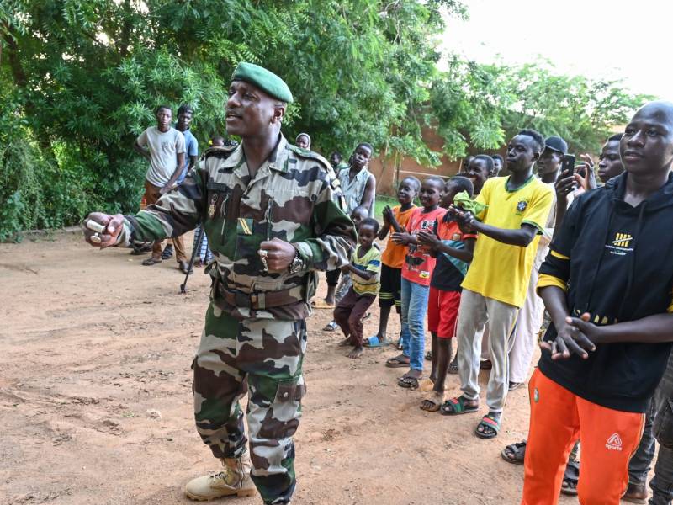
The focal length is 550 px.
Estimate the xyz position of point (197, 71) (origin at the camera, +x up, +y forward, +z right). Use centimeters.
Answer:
(338, 1022, -259)

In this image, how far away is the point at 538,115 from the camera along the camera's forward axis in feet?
65.6

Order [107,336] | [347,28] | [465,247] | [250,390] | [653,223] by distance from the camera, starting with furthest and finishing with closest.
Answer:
[347,28] → [107,336] → [465,247] → [250,390] → [653,223]

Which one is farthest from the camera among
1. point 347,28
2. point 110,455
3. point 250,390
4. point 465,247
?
point 347,28

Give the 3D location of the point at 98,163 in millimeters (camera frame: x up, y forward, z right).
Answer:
(1707, 10562, -4587)

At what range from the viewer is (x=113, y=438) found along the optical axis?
140 inches

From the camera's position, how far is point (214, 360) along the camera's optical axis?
2731 millimetres

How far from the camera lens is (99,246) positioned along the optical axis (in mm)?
2455

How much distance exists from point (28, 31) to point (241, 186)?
8.72m

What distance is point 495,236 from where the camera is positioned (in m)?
3.62

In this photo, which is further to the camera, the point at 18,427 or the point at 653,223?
the point at 18,427

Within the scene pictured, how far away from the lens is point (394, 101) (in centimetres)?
1405

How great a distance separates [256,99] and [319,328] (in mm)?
4170

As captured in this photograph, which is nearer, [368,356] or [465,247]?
[465,247]

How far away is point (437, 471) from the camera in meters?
3.54

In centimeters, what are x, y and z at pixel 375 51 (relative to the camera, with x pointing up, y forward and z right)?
(440, 1205, 86)

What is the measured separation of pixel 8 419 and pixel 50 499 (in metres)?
1.02

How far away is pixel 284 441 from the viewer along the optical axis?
2.70m

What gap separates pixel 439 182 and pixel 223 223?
2900 mm

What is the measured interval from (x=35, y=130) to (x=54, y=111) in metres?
0.49

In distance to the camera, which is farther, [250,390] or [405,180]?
[405,180]

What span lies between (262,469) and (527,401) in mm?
3016

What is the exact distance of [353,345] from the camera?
18.8ft
